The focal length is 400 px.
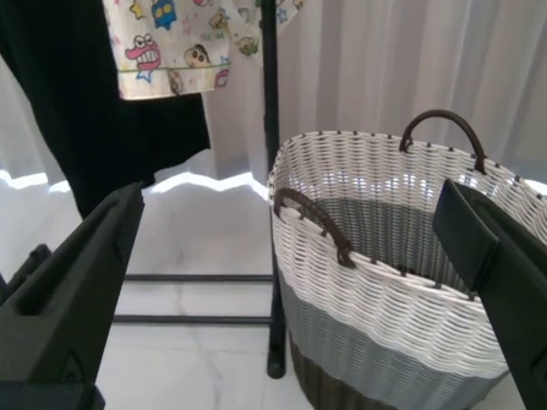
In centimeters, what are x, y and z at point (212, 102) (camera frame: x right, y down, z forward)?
(-19.5, -32.9, 126.9)

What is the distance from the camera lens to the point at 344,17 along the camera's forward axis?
1.109 metres

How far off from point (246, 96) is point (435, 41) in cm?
57.4

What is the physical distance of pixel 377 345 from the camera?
55.8 centimetres

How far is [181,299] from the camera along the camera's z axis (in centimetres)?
102.3

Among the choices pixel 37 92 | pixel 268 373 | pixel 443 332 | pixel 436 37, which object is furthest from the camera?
pixel 436 37

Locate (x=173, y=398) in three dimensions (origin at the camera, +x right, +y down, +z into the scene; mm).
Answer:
(-207, 399, 819)

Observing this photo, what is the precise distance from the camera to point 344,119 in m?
1.300

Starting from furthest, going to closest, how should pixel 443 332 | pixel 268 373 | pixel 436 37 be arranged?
pixel 436 37
pixel 268 373
pixel 443 332

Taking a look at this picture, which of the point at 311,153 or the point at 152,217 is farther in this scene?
the point at 152,217

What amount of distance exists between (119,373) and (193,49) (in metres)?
0.688

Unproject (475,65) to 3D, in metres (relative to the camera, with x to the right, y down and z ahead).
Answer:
(0.575, -0.398, 1.149)

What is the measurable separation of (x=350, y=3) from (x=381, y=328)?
0.901 m

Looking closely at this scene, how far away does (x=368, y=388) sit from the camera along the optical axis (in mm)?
631

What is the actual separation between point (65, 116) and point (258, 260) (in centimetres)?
63.9

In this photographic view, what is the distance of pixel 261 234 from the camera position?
4.000 feet

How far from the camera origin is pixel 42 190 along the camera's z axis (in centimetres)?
138.2

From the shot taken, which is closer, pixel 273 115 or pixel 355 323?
pixel 355 323

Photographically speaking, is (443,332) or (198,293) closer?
(443,332)

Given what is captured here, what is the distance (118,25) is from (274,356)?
706mm

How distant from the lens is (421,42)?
112.9 centimetres

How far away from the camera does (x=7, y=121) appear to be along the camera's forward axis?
134.6 cm

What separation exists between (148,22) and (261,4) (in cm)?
18.8
